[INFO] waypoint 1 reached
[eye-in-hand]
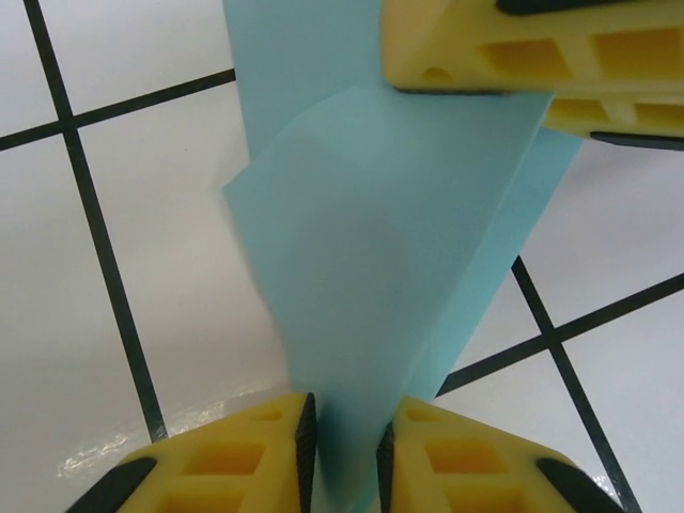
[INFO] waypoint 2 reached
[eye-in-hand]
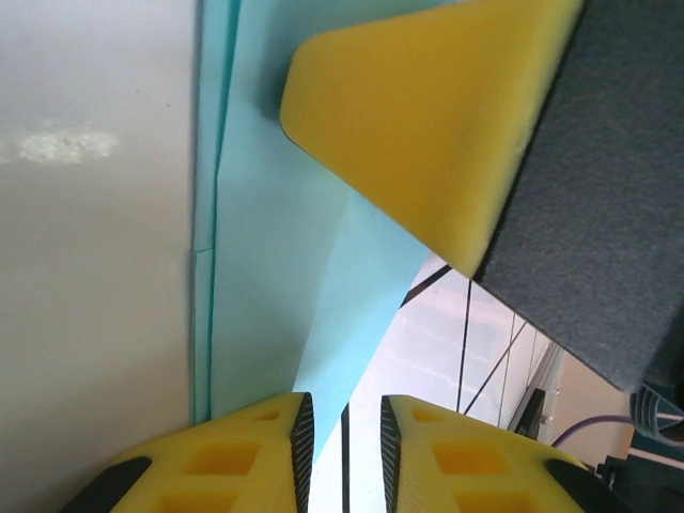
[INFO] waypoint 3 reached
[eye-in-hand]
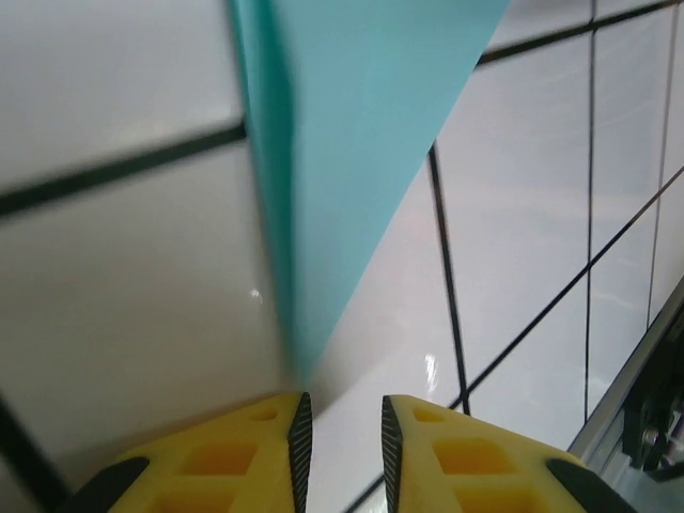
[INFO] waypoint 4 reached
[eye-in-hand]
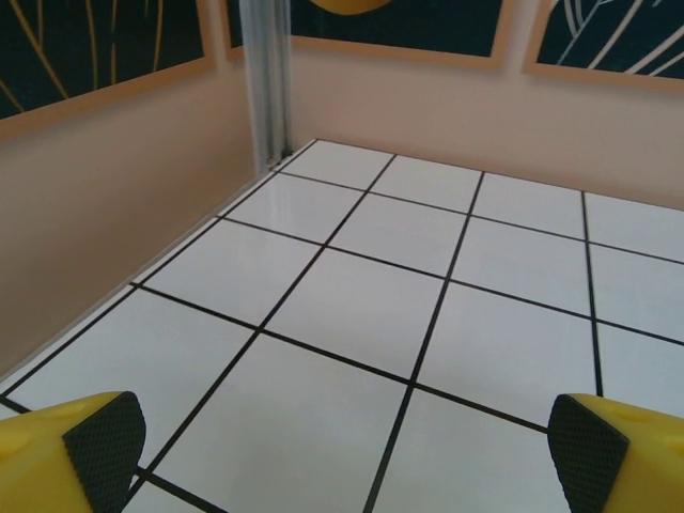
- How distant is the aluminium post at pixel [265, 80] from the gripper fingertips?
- 0.442 metres
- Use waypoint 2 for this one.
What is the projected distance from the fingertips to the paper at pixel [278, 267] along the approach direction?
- 0.009 metres
